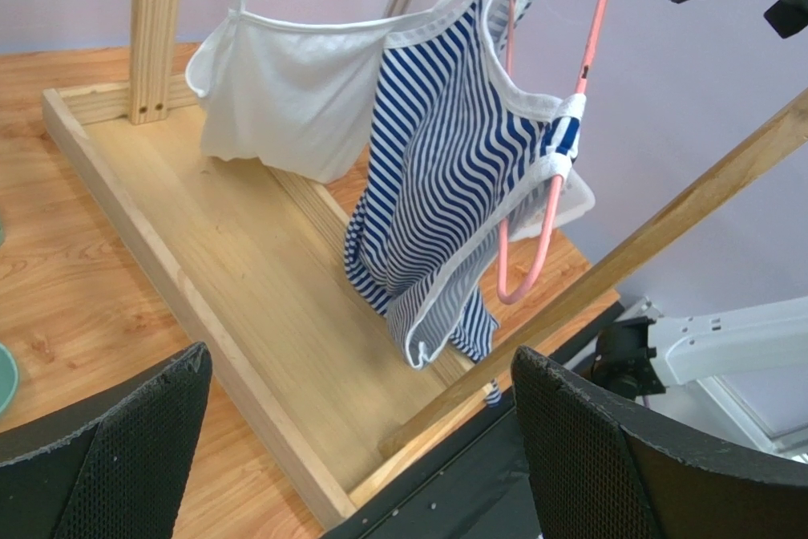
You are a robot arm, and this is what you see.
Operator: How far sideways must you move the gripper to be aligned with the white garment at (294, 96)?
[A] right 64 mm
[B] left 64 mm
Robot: B
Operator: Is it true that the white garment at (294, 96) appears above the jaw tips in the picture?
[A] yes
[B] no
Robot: A
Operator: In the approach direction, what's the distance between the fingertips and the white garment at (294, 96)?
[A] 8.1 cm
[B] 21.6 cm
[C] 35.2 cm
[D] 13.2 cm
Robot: C
